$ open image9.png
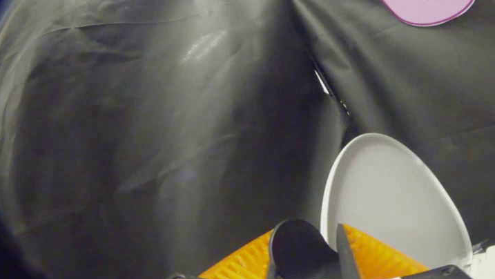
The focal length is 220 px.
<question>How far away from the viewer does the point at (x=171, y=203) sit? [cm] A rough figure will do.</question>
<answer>approximately 35 cm</answer>
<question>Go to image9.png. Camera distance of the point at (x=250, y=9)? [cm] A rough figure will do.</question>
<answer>approximately 55 cm</answer>
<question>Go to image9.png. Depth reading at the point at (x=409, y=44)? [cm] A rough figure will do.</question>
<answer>approximately 37 cm</answer>
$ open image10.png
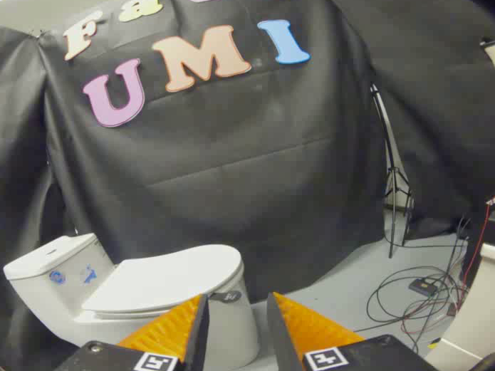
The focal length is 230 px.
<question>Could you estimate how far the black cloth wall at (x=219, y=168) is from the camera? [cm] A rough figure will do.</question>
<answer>approximately 88 cm</answer>
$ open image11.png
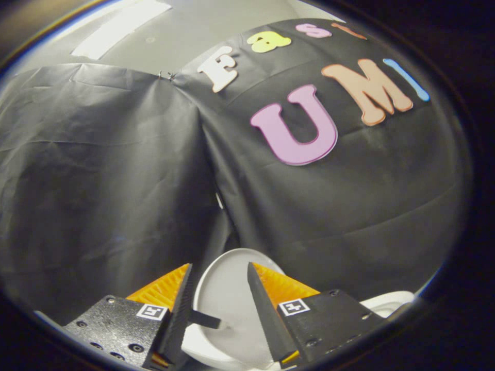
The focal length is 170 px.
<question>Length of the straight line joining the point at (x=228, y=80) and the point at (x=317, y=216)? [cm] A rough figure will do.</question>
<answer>approximately 79 cm</answer>
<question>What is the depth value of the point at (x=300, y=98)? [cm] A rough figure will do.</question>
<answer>approximately 52 cm</answer>
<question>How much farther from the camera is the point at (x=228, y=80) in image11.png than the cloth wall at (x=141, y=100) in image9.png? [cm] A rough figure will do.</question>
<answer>26 cm</answer>
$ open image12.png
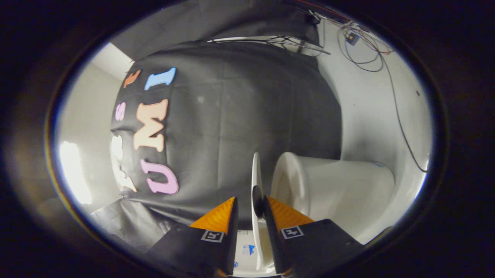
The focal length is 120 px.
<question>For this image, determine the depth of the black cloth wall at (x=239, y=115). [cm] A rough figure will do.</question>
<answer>approximately 60 cm</answer>
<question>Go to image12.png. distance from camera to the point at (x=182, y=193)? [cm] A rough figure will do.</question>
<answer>approximately 70 cm</answer>
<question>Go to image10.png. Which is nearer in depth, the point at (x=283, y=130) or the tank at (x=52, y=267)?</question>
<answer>the tank at (x=52, y=267)</answer>
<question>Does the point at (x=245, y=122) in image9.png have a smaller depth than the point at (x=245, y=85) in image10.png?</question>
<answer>yep</answer>
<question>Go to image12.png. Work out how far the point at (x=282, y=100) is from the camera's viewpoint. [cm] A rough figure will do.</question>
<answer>approximately 57 cm</answer>
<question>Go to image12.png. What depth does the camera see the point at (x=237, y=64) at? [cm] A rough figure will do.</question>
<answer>approximately 55 cm</answer>
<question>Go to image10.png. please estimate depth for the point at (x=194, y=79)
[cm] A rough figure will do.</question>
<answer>approximately 82 cm</answer>
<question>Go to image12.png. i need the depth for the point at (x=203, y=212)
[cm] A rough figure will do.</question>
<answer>approximately 71 cm</answer>
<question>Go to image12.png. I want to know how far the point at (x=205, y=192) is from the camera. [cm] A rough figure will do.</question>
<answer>approximately 68 cm</answer>
